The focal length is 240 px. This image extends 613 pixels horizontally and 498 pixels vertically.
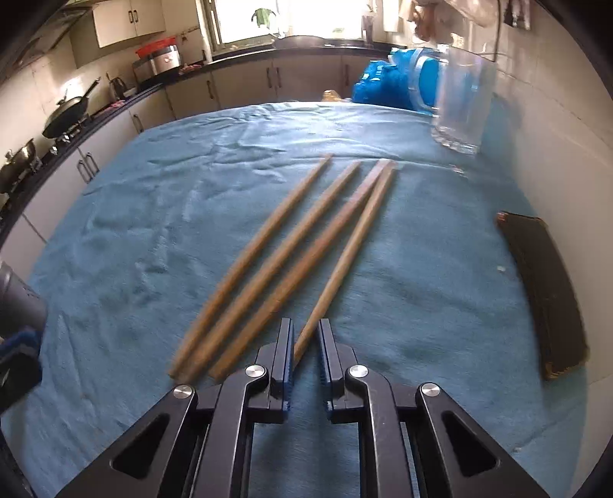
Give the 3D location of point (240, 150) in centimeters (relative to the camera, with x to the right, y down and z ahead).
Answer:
(-7.5, -13.9, 25.6)

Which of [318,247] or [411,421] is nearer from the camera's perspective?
[411,421]

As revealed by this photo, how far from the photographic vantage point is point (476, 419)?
0.279 feet

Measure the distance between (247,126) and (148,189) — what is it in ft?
0.56

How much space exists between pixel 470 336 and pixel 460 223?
10.2cm

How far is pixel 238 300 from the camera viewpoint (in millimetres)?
140

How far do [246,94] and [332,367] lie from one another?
4.794 feet

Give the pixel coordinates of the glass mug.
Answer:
(461, 104)

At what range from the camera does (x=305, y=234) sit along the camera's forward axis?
0.17m

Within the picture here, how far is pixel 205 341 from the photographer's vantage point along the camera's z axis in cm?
12.7

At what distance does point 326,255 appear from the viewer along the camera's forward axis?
0.16 m

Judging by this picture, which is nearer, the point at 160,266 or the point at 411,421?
the point at 411,421

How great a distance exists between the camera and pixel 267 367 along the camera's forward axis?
0.08 m

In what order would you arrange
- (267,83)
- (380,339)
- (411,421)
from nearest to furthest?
(411,421), (380,339), (267,83)

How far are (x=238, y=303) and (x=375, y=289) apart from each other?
0.280 feet

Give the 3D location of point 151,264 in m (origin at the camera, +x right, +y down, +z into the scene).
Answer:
(-0.125, 0.000, 0.166)

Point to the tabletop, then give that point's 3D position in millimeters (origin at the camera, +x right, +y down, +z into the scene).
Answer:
[153, 230], at (-141, -32, 189)

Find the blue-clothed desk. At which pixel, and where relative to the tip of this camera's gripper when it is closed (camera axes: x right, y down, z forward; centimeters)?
(134, 238), offset (-16.5, -6.2, 5.7)

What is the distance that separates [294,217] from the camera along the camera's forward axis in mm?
182

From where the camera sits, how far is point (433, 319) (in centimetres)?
12.6
